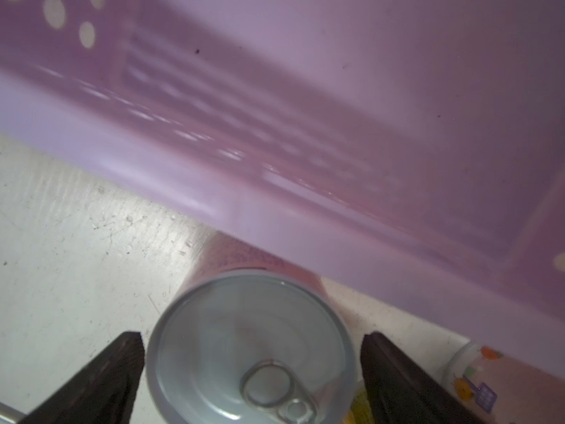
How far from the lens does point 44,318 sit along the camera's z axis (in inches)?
5.32

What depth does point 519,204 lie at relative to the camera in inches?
5.82

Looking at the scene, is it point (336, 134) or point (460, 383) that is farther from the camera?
point (460, 383)

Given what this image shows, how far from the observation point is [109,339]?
14.2 centimetres

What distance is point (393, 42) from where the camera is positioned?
4.89 inches

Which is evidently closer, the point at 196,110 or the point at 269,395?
the point at 269,395

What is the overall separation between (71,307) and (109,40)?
146 mm

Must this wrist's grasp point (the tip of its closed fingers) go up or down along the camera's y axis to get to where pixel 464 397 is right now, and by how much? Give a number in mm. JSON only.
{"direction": "down", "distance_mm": 52}

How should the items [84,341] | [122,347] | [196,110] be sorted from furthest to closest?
[84,341] > [196,110] > [122,347]

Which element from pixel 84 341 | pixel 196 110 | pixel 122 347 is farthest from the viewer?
pixel 84 341

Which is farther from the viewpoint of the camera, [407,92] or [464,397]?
[464,397]

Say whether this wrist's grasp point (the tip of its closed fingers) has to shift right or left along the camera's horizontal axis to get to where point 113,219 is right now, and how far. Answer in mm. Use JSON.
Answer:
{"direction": "left", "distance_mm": 88}

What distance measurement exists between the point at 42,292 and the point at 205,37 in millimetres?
169

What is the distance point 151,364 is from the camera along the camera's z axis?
8.4 centimetres

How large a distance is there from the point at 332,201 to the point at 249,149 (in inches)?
2.15

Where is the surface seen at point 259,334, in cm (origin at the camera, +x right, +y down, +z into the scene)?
(-0.9, 4.1, 8.6)

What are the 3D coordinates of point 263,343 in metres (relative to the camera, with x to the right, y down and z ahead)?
(-0.007, 0.045, 0.087)

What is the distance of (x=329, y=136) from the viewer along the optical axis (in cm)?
13.0

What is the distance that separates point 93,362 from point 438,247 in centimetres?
17.2

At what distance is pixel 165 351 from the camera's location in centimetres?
8.4

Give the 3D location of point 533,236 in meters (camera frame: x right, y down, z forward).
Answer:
(0.144, 0.013, 0.154)

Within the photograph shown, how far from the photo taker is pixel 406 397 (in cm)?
7.2

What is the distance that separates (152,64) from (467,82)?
16.1 centimetres

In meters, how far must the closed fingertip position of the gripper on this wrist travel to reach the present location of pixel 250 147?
0.089

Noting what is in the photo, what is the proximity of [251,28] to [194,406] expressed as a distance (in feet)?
0.521

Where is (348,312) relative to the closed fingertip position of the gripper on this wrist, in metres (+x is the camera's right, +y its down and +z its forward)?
(0.050, 0.009, 0.060)

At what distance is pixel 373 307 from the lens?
0.509 feet
